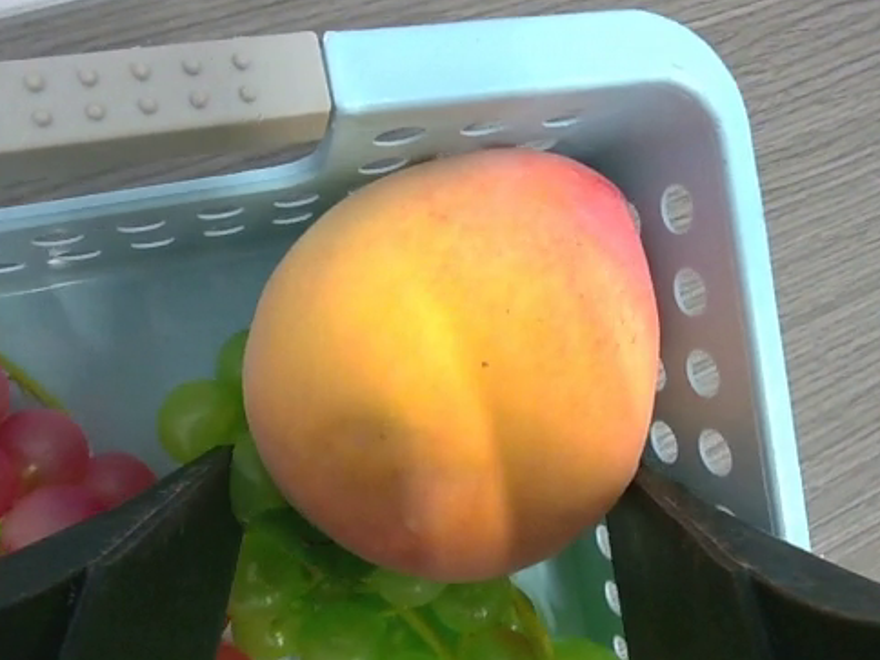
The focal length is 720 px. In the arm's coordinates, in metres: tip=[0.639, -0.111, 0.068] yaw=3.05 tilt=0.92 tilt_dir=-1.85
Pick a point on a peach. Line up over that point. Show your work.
Peach: at (453, 348)
Going straight down, the gripper lands at: (420, 464)
Error right in the image ≈ -0.005 m (as if seen from straight overhead; perspective puts the point's pixel right of the landing spot)
Error up in the image ≈ 0.022 m
Image right, in the arm's axes = (cos(yaw), sin(yaw)) = (cos(3.05), sin(3.05)) = (-0.996, 0.091)
Image up, in the arm's axes = (-sin(yaw), cos(yaw)) = (-0.091, -0.996)
Move = error right · image right + error up · image up = -0.005 · (-0.996, 0.091) + 0.022 · (-0.091, -0.996) = (0.003, -0.022) m
Goal = tip + move = (0.639, -0.111) + (0.003, -0.022) = (0.642, -0.133) m
Distance to move = √(0.003² + (-0.022)²) = 0.022 m
Lined up before the move (within 0.02 m)? 0.022 ≥ 0.02, so no
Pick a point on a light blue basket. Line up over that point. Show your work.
Light blue basket: at (113, 290)
Going straight down, the gripper lands at: (420, 464)
Error right in the image ≈ -0.066 m
Error up in the image ≈ 0.038 m
Image right, in the arm's axes = (cos(yaw), sin(yaw)) = (cos(3.05), sin(3.05)) = (-0.996, 0.091)
Image up, in the arm's axes = (-sin(yaw), cos(yaw)) = (-0.091, -0.996)
Move = error right · image right + error up · image up = -0.066 · (-0.996, 0.091) + 0.038 · (-0.091, -0.996) = (0.062, -0.044) m
Goal = tip + move = (0.639, -0.111) + (0.062, -0.044) = (0.701, -0.155) m
Distance to move = √(0.062² + (-0.044)²) = 0.076 m
Lined up before the move (within 0.02 m)? 0.076 ≥ 0.02, so no
